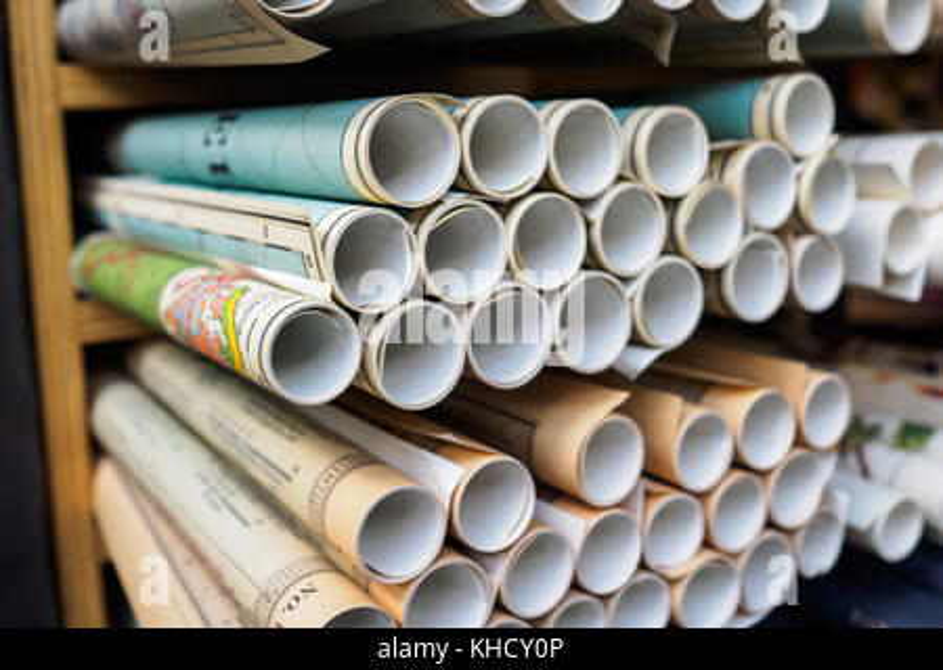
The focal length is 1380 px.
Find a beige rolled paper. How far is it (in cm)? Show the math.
Location: (300, 463)
Opposite edges: (133, 350), (434, 555)
Size in the image = sqrt((434 - 133)^2 + (555 - 350)^2) = 364 px
Actual size ≈ 22.9 cm
Distance = focal length * actual size / size in the image = 1380 * 22.9 / 364 = 86.8 cm
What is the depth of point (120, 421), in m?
1.12
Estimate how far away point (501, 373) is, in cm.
84.5
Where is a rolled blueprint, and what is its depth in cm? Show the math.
Location: (306, 149)
Opposite edges: (110, 145), (457, 153)
Size in the image = sqrt((457 - 110)^2 + (153 - 145)^2) = 347 px
Actual size ≈ 20.9 cm
Distance = focal length * actual size / size in the image = 1380 * 20.9 / 347 = 83.1 cm
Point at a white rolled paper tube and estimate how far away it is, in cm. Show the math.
Location: (413, 354)
Opposite edges: (384, 398), (445, 308)
Size in the image = sqrt((445 - 384)^2 + (398 - 308)^2) = 109 px
Actual size ≈ 6.3 cm
Distance = focal length * actual size / size in the image = 1380 * 6.3 / 109 = 79.8 cm
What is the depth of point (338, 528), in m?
0.82
